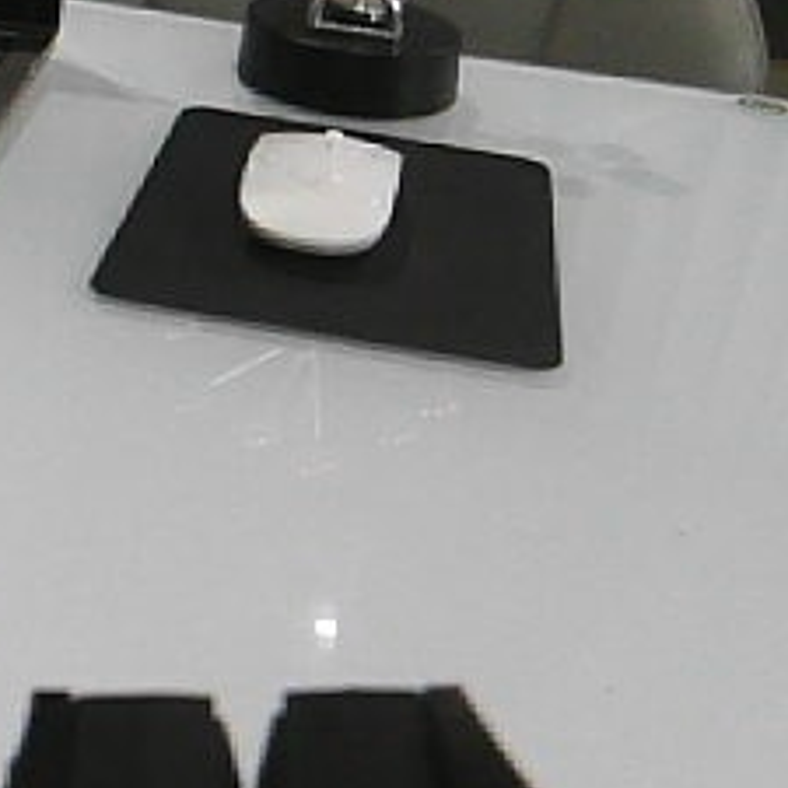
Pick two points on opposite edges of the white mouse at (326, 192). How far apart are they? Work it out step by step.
True size ≈ 5.7 cm
Opposite edges: (242, 175), (393, 206)
Size in pixels = √((393 − 242)² + (206 − 175)²) = 154 px
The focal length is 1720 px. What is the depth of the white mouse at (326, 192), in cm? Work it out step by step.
Distance = focal length × true size / size in pixels = 1720 × 5.7 / 154 = 63.7 cm
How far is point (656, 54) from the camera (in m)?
0.956
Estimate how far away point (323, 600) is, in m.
0.446
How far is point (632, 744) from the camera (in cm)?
41.1
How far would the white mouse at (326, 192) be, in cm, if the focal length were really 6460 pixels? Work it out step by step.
Distance = focal length × true size / size in pixels = 6460 × 5.7 / 154 = 239.1 cm
